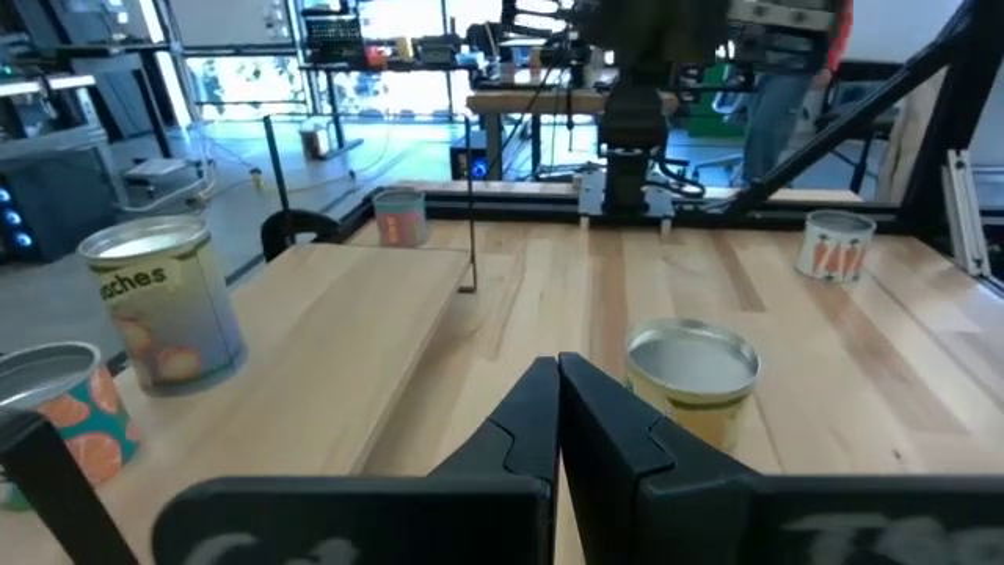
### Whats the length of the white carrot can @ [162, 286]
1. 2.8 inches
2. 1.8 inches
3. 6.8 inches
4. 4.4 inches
4.

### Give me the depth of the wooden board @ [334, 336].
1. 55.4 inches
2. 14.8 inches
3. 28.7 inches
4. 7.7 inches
2.

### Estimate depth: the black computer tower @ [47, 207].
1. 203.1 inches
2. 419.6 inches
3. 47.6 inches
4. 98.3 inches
4.

